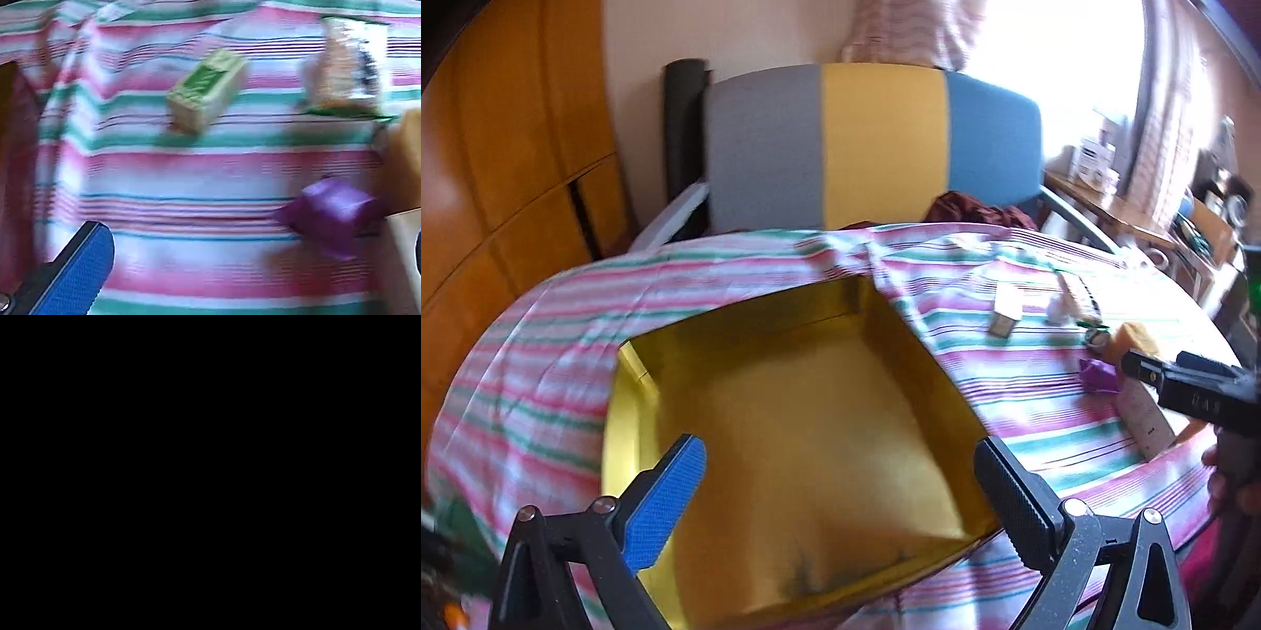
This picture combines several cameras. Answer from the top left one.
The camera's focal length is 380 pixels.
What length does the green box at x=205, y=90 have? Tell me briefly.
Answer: Probably 3.2 inches.
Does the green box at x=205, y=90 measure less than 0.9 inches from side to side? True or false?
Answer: False.
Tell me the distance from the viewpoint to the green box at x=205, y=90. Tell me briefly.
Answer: 11.3 inches from the camera.
